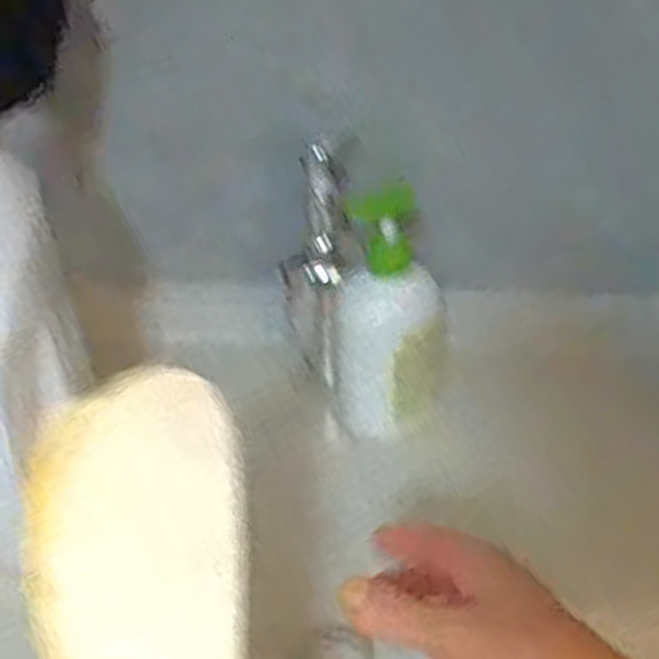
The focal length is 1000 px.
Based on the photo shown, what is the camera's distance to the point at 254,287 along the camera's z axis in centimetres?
87.2

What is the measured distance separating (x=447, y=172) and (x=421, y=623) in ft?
1.788

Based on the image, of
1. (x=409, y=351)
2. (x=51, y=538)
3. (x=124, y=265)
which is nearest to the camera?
(x=51, y=538)

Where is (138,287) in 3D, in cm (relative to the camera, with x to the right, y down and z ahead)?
(-16.0, -3.5, 84.8)

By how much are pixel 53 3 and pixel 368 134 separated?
10.10 inches

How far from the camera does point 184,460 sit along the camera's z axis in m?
0.421

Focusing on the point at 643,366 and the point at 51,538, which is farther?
the point at 643,366

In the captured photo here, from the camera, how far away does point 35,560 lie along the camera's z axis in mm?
381

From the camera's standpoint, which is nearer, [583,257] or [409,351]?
[409,351]

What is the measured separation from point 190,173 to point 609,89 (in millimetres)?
351

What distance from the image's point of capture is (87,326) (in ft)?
2.739

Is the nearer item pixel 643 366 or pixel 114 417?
pixel 114 417

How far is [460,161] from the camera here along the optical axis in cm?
86.2

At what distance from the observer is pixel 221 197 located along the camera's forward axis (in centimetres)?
85.1

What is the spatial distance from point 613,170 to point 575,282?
0.104 meters

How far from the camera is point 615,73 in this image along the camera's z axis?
80.4 centimetres

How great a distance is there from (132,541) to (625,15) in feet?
1.918

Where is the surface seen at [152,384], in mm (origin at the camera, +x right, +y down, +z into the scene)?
(-74, 23, 422)

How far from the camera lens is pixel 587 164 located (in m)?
0.844

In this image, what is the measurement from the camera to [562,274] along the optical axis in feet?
2.898

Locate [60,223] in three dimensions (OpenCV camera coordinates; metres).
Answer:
(-0.215, -0.084, 0.814)

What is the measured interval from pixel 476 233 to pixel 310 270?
0.602 feet

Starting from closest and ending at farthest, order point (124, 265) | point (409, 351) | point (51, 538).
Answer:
point (51, 538)
point (409, 351)
point (124, 265)
